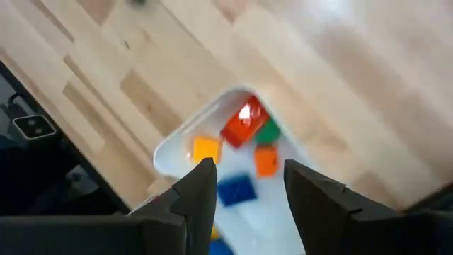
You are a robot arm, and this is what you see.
forward distance from the gripper tips along the approach axis to the orange block at (266, 155) - 138 millimetres
forward distance from the gripper tips along the approach axis to the blue block at (235, 188) - 149 millimetres
forward distance from the gripper tips along the approach axis to the red block at (241, 127) - 157 millimetres
